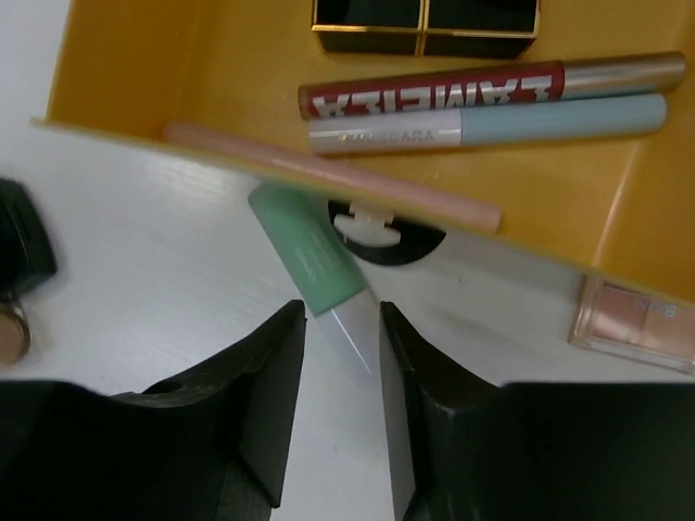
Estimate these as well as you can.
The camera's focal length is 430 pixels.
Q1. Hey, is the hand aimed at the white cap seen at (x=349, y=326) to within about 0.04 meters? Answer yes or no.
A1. no

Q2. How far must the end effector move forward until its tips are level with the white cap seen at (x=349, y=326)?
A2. 0.042 meters

